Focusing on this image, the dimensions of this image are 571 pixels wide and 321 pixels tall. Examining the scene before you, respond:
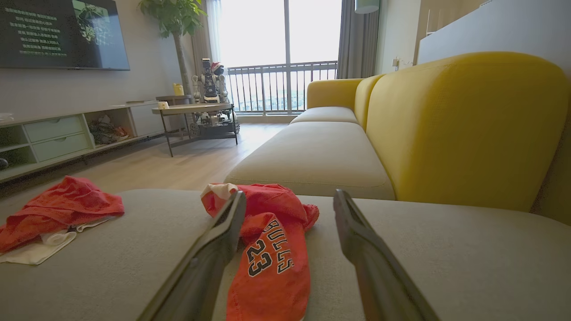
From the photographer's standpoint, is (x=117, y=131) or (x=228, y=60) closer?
(x=117, y=131)

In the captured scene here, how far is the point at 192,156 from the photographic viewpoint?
209.7cm

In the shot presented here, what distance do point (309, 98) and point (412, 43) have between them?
52.39 inches

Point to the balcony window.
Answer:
(254, 31)

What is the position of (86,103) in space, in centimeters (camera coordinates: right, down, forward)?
(-188.3, -53.3, 202.2)

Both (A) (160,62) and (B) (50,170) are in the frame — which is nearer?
(B) (50,170)

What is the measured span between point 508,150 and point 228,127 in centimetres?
265.0

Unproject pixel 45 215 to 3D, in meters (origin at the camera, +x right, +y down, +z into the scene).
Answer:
(-0.421, 0.098, 0.366)

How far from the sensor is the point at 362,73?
10.535 feet

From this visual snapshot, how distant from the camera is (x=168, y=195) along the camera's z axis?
1.718 feet

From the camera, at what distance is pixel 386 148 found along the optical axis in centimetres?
83.6

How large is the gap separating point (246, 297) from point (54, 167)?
2556 millimetres

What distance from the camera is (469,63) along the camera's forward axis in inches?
18.44

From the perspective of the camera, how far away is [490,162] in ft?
1.588

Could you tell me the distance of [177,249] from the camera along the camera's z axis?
0.332 m

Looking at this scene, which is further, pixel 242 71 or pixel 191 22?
pixel 242 71

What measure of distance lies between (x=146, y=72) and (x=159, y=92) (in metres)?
0.285

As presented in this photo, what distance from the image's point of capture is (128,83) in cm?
243.5
